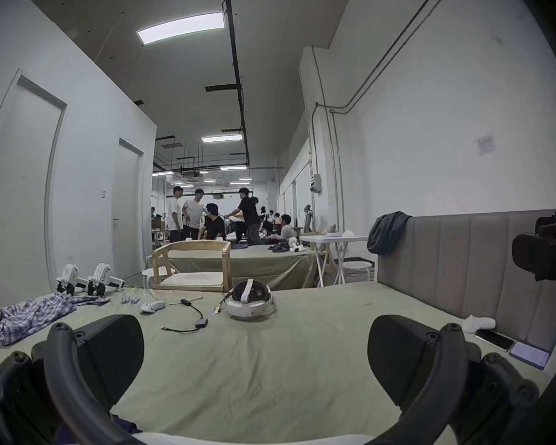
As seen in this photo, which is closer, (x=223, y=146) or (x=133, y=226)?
(x=133, y=226)

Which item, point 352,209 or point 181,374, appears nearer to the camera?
point 181,374

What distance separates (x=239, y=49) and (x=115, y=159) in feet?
13.051

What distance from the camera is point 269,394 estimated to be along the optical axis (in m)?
0.325

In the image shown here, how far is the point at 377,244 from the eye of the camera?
964mm

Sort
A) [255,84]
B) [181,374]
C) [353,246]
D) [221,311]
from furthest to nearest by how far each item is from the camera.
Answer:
[255,84] → [353,246] → [221,311] → [181,374]

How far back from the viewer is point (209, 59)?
3755mm

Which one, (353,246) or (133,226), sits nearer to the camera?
(133,226)

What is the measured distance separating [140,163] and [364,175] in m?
4.304

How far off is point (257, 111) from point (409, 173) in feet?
19.598

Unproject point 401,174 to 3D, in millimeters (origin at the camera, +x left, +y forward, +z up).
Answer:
(-1788, 2476, 685)

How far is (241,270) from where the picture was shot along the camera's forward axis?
2.068 m

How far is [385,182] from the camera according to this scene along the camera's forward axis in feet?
9.509

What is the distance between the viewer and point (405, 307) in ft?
2.296

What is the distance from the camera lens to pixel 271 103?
6178 millimetres

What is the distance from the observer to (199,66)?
154.36 inches

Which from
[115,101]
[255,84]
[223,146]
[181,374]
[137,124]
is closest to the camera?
[181,374]

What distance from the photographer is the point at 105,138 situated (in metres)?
1.928

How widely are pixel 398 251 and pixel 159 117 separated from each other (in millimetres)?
7935

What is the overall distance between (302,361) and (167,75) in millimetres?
6377

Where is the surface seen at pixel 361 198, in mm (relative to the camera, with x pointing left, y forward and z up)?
(-1650, 3709, 467)

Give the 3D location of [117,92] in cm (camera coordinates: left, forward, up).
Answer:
(244.7, 196.6, 209.0)

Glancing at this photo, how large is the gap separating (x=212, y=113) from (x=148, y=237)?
5121mm
